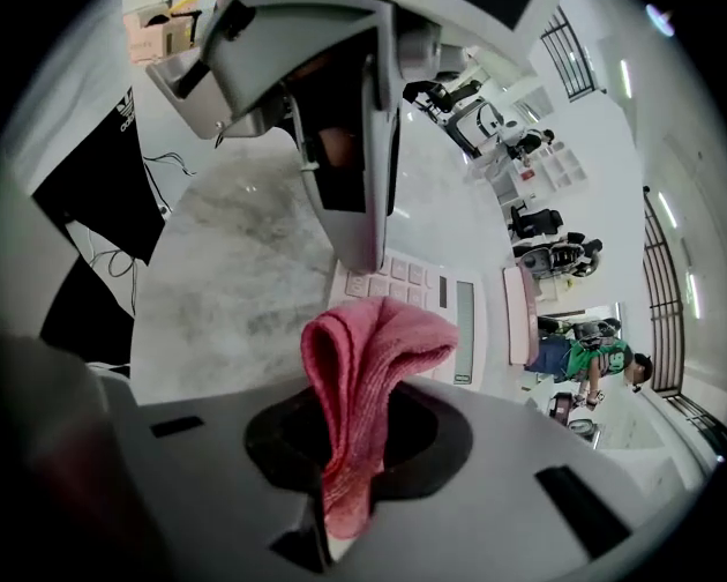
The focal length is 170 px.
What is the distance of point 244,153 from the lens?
0.106m

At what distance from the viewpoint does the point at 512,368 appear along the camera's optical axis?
1.058ft

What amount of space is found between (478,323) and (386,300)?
11.3cm

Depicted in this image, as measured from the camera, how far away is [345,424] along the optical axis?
69 mm

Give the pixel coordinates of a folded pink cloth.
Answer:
(368, 365)

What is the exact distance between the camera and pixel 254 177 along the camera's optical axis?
0.110m

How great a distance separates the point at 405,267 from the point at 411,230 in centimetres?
6.8

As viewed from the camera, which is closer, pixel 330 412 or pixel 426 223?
pixel 330 412

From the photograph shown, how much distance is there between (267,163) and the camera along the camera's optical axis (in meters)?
0.117

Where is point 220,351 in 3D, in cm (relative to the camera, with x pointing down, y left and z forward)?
(3.8, 8.7, 8.7)

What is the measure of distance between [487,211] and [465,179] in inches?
4.21

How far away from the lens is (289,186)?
0.125 meters

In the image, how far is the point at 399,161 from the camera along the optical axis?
0.208m

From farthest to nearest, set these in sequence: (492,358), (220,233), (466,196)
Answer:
(466,196) → (492,358) → (220,233)

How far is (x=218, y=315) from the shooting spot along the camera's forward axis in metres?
0.089

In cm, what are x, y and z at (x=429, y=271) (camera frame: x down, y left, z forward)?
(-1.8, -6.3, 15.7)

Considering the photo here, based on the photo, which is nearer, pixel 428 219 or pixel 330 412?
pixel 330 412

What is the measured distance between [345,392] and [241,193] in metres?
0.148
